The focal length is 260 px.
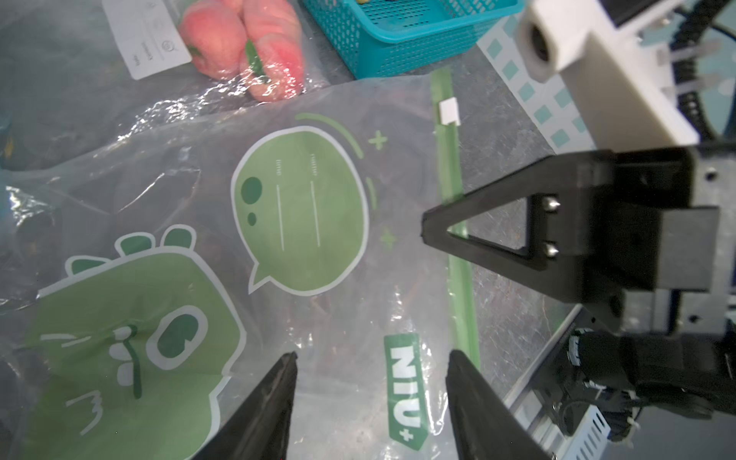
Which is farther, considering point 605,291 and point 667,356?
point 667,356

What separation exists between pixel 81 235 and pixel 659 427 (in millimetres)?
737

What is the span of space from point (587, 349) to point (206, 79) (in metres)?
0.586

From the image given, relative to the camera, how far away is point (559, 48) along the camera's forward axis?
0.365ft

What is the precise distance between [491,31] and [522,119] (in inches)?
9.08

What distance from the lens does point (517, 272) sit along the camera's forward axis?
134mm

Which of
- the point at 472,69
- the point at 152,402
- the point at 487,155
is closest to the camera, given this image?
the point at 152,402

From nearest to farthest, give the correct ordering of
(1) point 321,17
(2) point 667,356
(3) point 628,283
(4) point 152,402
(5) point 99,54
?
1. (3) point 628,283
2. (4) point 152,402
3. (2) point 667,356
4. (5) point 99,54
5. (1) point 321,17

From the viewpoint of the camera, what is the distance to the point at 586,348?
33.9 cm

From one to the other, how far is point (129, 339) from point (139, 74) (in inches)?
8.57

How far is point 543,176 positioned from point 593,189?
20mm

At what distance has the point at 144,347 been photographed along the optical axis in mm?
202

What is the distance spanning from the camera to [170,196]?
265 mm

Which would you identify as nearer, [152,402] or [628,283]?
[628,283]

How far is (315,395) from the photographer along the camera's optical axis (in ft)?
0.815

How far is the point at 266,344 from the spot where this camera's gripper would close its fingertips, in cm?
19.4

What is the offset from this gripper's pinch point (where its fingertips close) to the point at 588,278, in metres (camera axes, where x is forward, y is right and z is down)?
(0.022, 0.099, -0.027)

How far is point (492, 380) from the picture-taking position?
0.314 meters

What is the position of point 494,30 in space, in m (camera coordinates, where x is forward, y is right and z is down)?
(0.585, 0.281, -0.411)

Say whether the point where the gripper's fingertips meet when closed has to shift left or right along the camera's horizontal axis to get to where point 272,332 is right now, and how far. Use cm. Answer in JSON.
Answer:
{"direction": "left", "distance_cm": 9.7}

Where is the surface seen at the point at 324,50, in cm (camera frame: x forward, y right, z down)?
(40.4, -7.3, -25.4)

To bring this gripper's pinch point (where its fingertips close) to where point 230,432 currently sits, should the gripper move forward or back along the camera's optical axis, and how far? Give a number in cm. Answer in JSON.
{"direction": "back", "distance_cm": 3.3}

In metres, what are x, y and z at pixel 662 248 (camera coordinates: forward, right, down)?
(0.092, 0.104, 0.009)

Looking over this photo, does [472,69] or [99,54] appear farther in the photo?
[472,69]

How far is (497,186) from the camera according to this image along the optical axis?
0.129 m

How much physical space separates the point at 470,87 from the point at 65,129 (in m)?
0.576

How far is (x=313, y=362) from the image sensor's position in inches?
10.14
